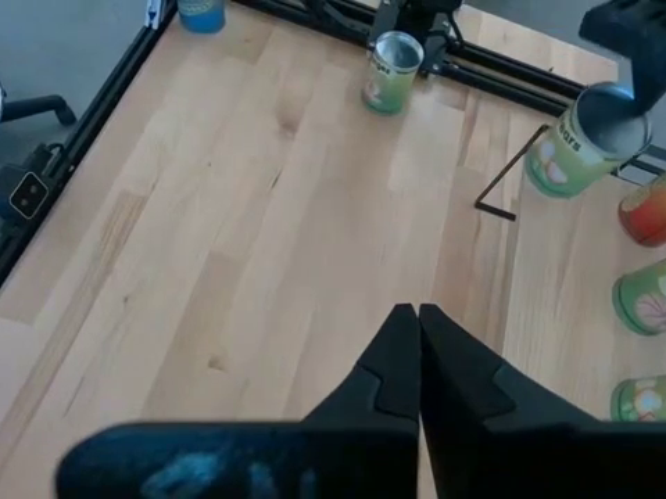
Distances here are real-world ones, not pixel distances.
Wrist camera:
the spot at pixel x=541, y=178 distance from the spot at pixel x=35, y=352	56.8 centimeters
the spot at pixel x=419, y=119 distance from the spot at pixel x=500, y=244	23.0 centimeters
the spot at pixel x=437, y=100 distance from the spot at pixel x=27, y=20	170.2 centimeters
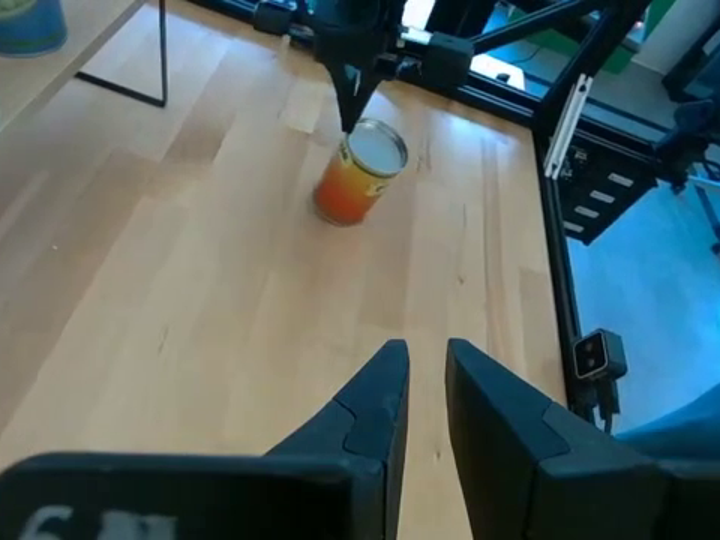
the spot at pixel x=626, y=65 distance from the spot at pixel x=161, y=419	399.1 centimeters
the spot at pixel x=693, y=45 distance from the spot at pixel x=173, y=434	407.1 centimeters
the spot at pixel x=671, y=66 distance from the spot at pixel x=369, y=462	423.6 centimeters
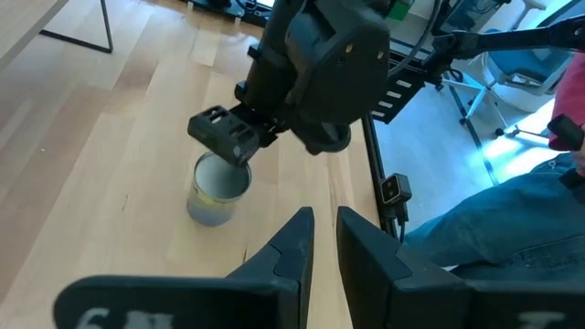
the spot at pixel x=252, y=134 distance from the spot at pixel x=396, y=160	180.7 centimeters
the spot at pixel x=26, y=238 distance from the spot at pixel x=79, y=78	26.6 centimeters
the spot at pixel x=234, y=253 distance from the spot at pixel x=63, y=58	42.5 centimeters
